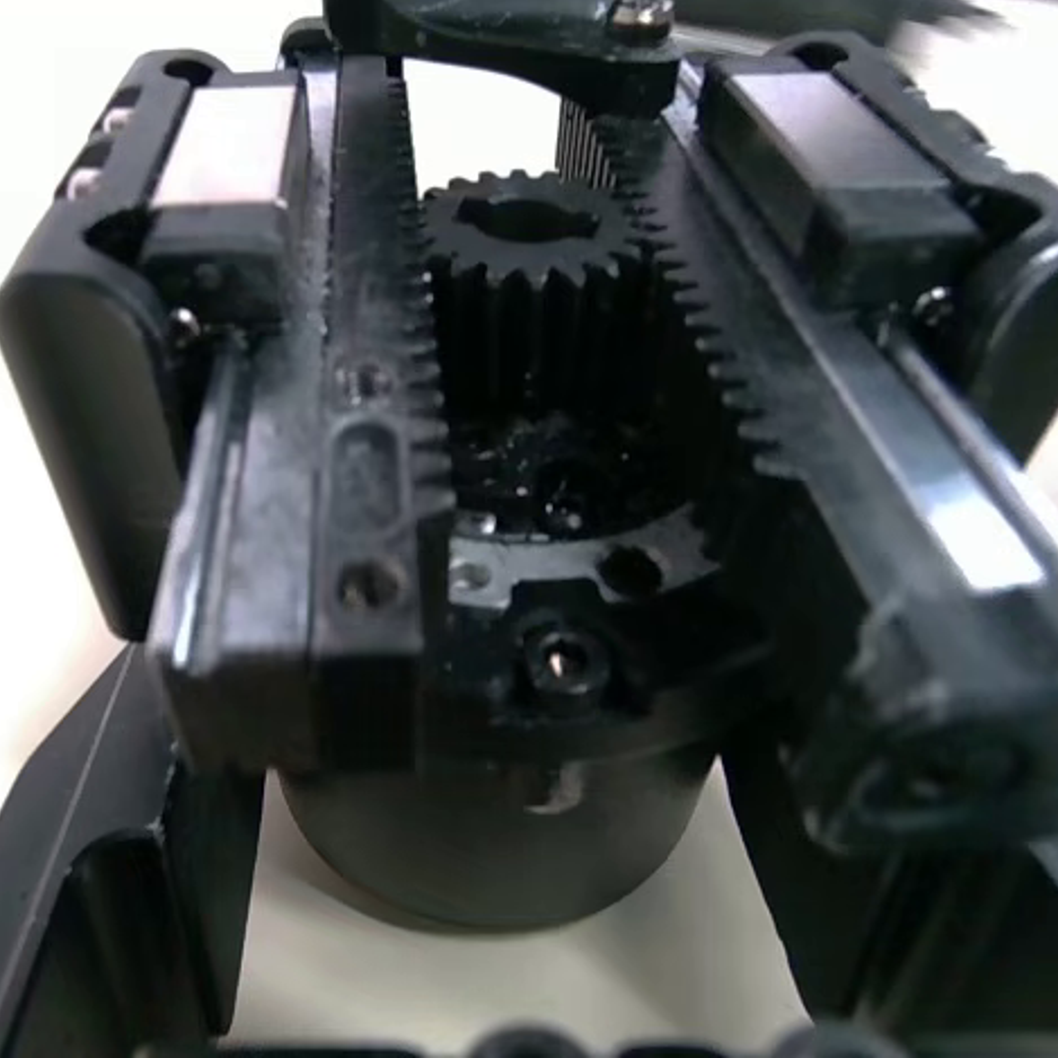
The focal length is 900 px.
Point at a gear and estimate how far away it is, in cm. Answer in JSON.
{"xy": [538, 280], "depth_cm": 6.0}
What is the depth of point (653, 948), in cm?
8.3
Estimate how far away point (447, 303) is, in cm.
6.4
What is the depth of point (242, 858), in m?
0.075
